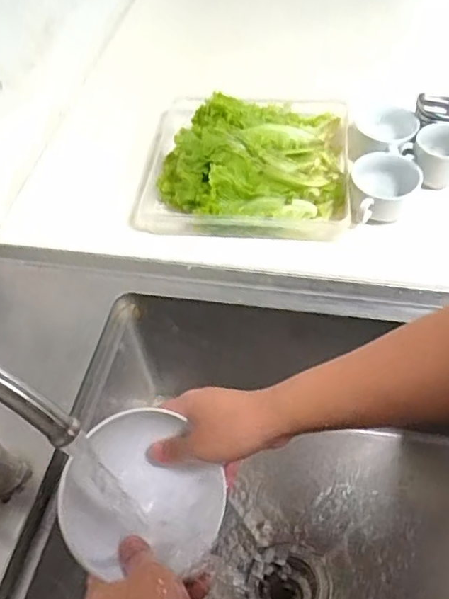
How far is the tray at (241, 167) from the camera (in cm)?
86.5
